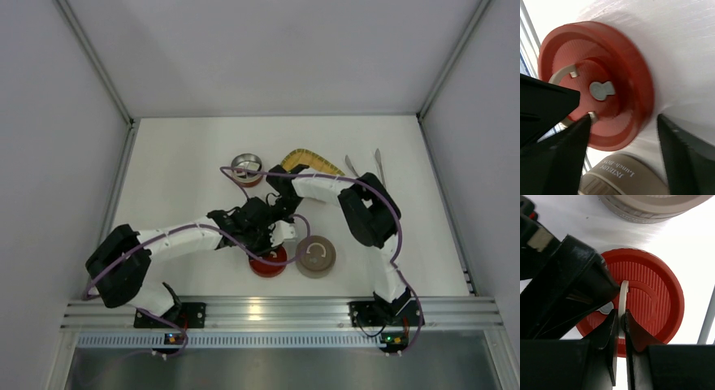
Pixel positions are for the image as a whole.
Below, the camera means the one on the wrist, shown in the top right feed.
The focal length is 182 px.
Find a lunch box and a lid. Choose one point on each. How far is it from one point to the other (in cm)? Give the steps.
Lunch box: at (619, 183), depth ≈ 16.6 cm
Lid: at (614, 72), depth ≈ 13.2 cm
Offset in the image plane ≈ 9.8 cm
Depth offset = 16.6 - 13.2 = 3.4 cm
Total distance = sqrt(offset in the image plane^2 + depth offset^2) = sqrt(9.8^2 + 3.4^2) = 10.4 cm
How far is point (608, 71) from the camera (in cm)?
13.3
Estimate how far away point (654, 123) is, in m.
0.156
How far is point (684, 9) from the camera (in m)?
0.102
